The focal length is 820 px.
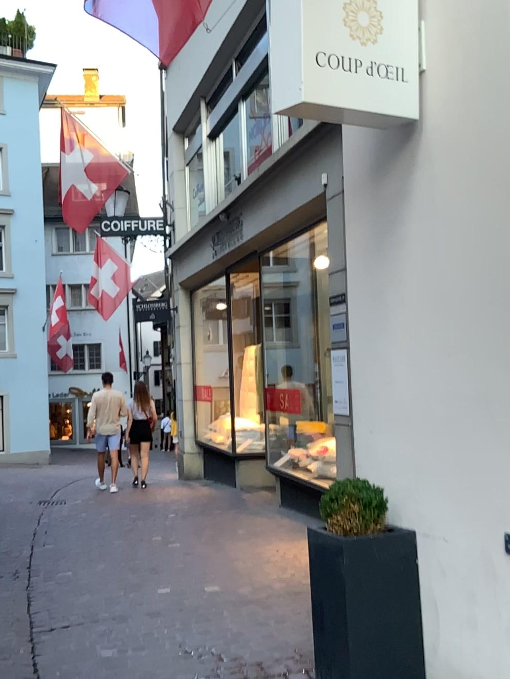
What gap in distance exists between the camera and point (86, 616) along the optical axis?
4.72 metres

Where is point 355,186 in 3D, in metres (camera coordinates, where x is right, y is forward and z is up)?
(0.47, 3.90, 0.72)

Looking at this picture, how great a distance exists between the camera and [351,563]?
3.41 metres

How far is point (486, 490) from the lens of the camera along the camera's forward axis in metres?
3.09

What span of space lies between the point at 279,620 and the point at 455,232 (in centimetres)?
242

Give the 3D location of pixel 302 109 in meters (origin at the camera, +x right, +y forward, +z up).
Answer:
(0.18, 3.20, 0.89)

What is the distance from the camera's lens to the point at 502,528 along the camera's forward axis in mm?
3011

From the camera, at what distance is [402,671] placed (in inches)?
137

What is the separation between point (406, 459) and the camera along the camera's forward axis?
3.60 meters

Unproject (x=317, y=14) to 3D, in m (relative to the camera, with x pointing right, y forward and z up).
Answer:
(0.24, 3.15, 1.24)

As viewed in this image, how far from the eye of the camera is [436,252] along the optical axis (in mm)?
3359

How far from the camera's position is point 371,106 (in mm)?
3274

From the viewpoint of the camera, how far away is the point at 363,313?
3887 mm
